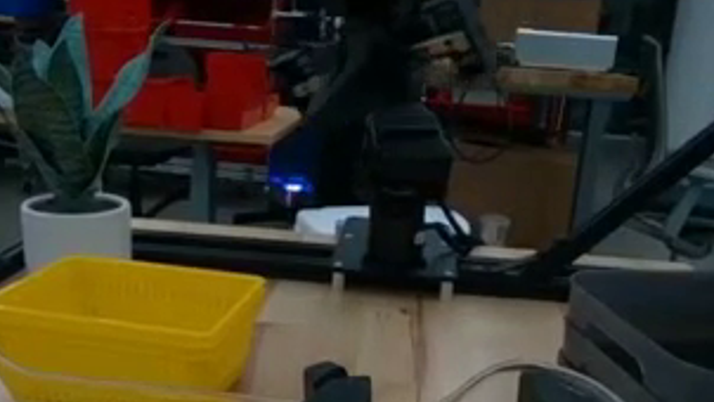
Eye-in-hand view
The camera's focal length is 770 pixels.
**Tell me the distance from the viewpoint to the spot at (93, 128).**
2.3 feet

**How far is the spot at (490, 280) from me, looking through this camera?**
2.5 feet

**Can you tell how far the spot at (251, 67) is from the camera?**
7.9 feet

**From the camera, how far is the spot at (530, 218)?**
8.8 feet

**depth from camera for the spot at (490, 178)**
8.9 feet

**Let me know the depth of the spot at (580, 41).**
8.0 feet

